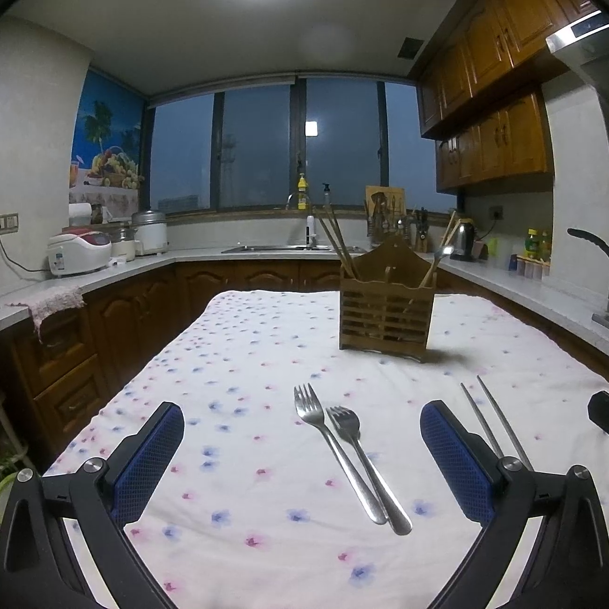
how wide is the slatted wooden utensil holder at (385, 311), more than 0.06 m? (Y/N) Y.
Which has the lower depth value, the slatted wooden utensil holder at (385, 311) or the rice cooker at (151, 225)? The slatted wooden utensil holder.
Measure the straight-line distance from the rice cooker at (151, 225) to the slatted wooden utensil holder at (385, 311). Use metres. 1.729 m.
